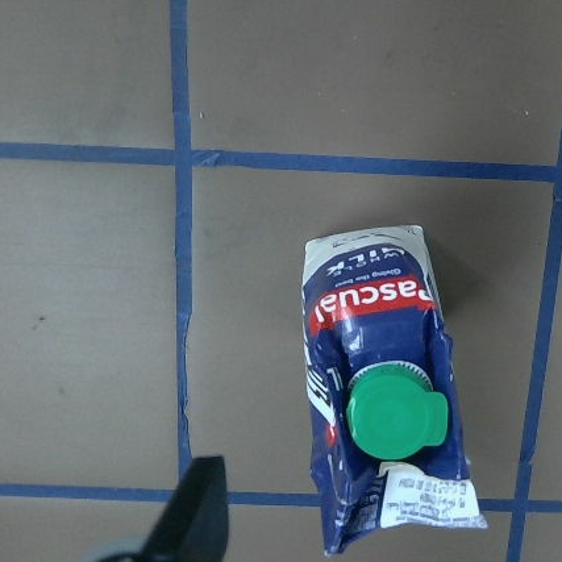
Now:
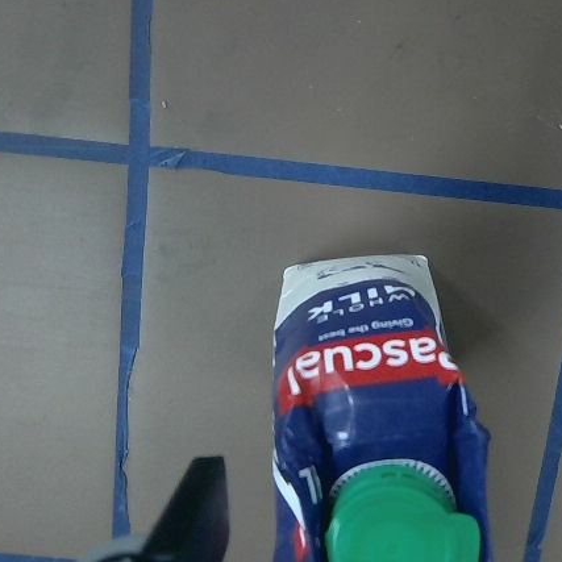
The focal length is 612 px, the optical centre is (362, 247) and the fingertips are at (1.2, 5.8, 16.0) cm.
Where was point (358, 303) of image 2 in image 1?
[362, 261]
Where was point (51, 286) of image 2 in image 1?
[119, 267]
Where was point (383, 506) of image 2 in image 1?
[383, 389]
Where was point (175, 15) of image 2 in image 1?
[206, 42]
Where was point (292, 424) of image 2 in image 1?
[320, 341]
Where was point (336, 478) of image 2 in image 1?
[351, 376]
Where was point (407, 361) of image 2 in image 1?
[396, 296]
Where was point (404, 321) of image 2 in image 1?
[395, 271]
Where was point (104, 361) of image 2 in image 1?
[165, 325]
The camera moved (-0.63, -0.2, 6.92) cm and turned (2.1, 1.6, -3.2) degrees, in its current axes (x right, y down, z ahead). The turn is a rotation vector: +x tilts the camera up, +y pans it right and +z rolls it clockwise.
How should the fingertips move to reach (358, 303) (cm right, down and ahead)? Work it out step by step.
In image 1: (362, 261)
Lens distortion: small
With the camera's turn undone = (362, 261) rotated by (-2.1, -1.6, 3.2) degrees = (343, 283)
Shift in y = 283 − 303 = -20 px
Pixels from centre = 283 − 247 = 36 px
Depth = (focal length × move down − pixels from centre × move ahead) / shift = (612 × (-0.2) − 36 × 6.92) / (-20) = (-122.4 − 249.12) / (-20) = -371.52 / (-20) = 18.6 cm
Right of the camera = (x − centre x) × depth / focal length = (358 − 362) × 18.6 / 612 = -0.1 cm
Down from the camera = (y − centre y) × depth / focal length = (303 − 247) × 18.6 / 612 = 1.7 cm
From the fingertips = (right, down, depth) − fingertips = (-0.1, 1.7, 18.6) − (1.2, 5.8, 16.0) = (-1.3, -4.1, 2.6) cm
Between the fingers? no
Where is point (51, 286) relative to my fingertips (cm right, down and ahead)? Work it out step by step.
In image 1: (119, 267)
Lens distortion: small
With the camera's turn undone = (119, 267) rotated by (-2.1, -1.6, 3.2) degrees = (97, 276)
Shift in x = 97 − 51 = 46 px
Pixels from centre = 97 − 362 = -265 px
Depth = (focal length × move right − pixels from centre × move ahead) / shift = (612 × (-0.63) − (-265) × 6.92) / 46 = (-385.56 − (-1833.8)) / 46 = 1448.24 / 46 = 31.5 cm
Right of the camera = (x − centre x) × depth / focal length = (51 − 362) × 31.5 / 612 = -16.0 cm
Down from the camera = (y − centre y) × depth / focal length = (286 − 247) × 31.5 / 612 = 2.0 cm
From the fingertips = (right, down, depth) − fingertips = (-16.0, 2.0, 31.5) − (1.2, 5.8, 16.0) = (-17.2, -3.8, 15.5) cm
Between the fingers? no
